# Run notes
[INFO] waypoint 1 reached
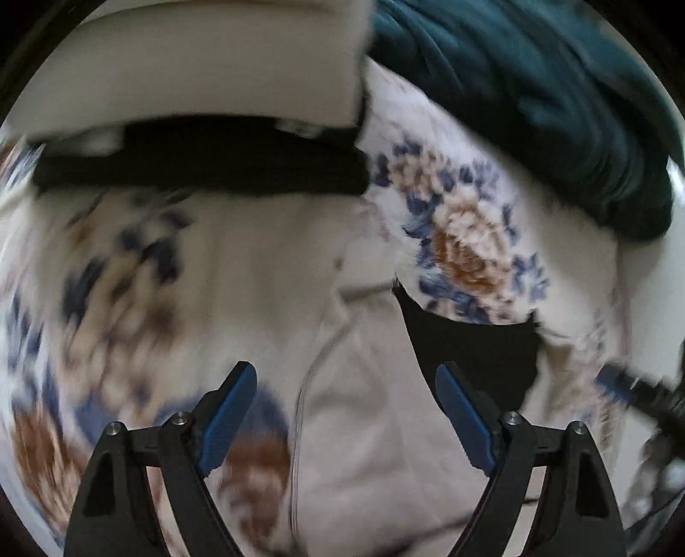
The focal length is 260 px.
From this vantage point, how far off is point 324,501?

about 14 cm

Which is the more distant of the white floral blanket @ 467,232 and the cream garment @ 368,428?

the white floral blanket

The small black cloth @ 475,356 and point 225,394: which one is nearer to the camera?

point 225,394

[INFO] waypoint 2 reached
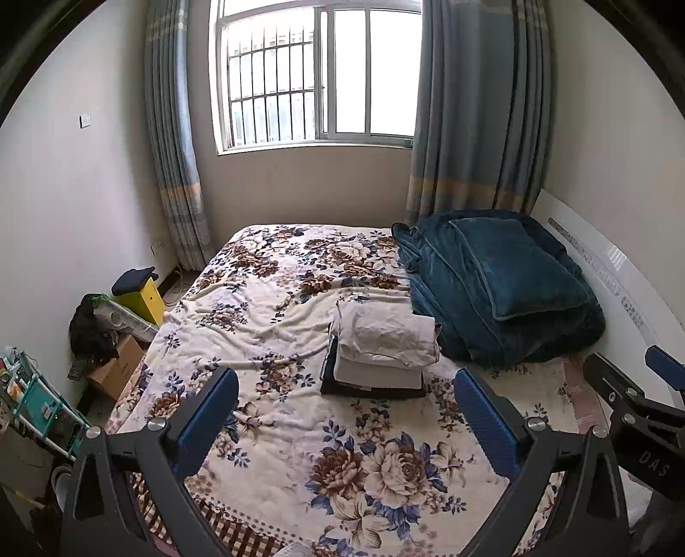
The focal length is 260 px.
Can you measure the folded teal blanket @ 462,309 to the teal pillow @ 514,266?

about 27 cm

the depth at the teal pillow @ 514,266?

about 86 cm

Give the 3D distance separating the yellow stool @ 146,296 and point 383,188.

about 181 cm

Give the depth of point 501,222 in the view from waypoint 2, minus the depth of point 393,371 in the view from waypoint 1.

99 cm

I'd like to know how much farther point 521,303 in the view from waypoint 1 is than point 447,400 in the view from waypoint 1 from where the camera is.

about 12 cm

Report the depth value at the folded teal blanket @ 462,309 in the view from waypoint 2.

about 92 cm

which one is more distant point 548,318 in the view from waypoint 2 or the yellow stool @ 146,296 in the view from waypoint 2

the yellow stool @ 146,296 in the view from waypoint 2

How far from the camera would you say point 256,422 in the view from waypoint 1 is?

about 14 cm

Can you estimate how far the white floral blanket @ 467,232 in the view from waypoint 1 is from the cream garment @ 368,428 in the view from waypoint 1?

about 18 cm

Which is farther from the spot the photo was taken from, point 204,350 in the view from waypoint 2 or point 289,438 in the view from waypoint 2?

point 204,350 in the view from waypoint 2

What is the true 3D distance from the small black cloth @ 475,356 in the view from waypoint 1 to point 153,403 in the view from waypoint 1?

about 24 cm

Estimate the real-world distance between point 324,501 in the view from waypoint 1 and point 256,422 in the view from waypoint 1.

about 8 cm

